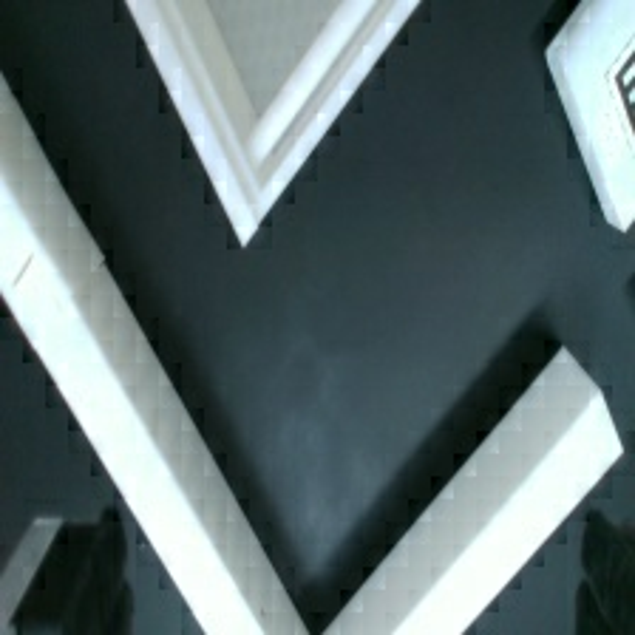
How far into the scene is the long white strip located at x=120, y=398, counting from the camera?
18 centimeters
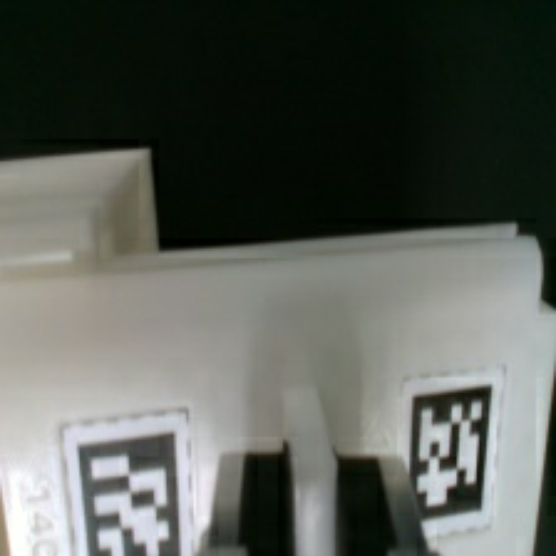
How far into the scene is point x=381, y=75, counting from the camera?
13 centimeters
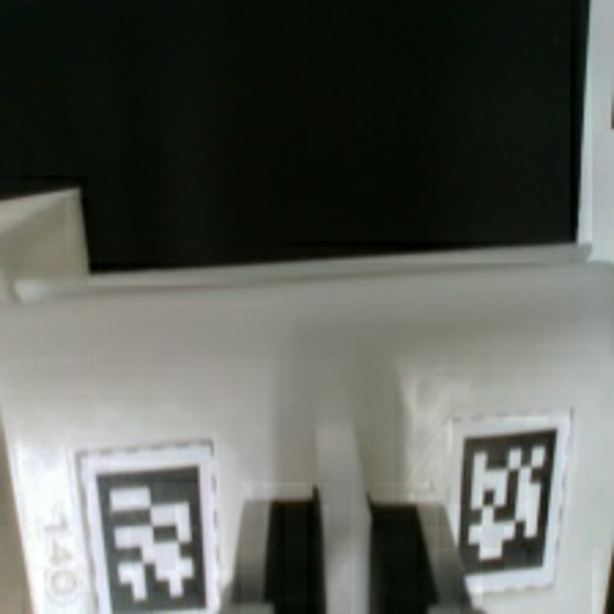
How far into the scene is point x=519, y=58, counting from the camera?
15 centimeters
